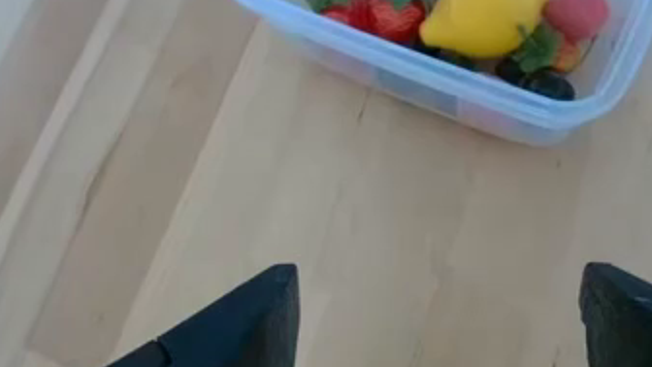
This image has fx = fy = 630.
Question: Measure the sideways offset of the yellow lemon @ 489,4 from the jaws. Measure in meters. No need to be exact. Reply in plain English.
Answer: To be in line with the yellow lemon @ 489,4, the fingertips should slide 0.05 meters to the right.

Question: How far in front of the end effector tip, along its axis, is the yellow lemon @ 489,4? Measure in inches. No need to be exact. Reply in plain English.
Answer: Ignoring sideways offset, the yellow lemon @ 489,4 is ahead of the fingertips along the gripper's pointing direction by 8 inches.

